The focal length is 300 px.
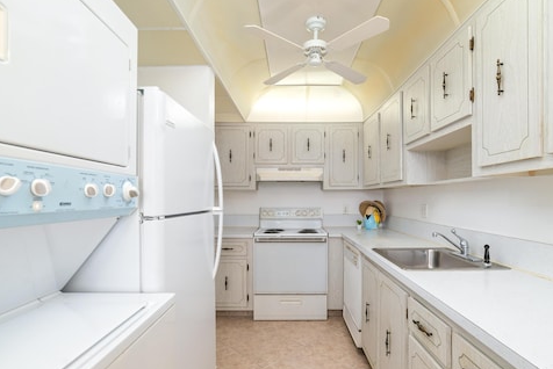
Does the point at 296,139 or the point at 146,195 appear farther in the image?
the point at 296,139

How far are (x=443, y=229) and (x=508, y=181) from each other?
30.1 inches

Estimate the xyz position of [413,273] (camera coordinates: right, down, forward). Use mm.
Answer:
(693, 448, 1460)

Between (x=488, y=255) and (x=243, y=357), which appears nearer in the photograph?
(x=488, y=255)

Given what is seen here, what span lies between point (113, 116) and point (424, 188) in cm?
252

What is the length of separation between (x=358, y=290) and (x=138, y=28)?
2411 millimetres

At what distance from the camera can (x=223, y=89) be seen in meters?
2.66

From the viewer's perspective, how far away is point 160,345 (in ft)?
3.60

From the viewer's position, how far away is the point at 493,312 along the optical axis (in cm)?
95

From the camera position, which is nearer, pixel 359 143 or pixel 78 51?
pixel 78 51

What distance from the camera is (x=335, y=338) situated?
2.79m

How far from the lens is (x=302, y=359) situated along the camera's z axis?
246 centimetres

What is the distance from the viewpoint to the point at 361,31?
5.73 ft

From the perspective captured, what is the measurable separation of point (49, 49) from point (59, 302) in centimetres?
86

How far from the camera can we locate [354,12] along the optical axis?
2205 millimetres

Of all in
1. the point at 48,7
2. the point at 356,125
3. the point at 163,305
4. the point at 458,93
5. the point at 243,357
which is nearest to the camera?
the point at 48,7

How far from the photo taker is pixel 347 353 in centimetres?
252

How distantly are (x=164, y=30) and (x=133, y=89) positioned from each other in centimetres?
75

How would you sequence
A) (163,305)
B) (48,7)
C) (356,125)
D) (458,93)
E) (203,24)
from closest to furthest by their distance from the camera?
(48,7) < (163,305) < (458,93) < (203,24) < (356,125)

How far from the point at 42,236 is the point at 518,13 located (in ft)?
5.88

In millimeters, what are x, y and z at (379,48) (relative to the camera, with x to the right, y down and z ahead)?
(953, -1249, 2684)

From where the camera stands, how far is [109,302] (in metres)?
1.14

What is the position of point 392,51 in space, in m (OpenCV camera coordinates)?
(1.05, -1.20, 2.64)
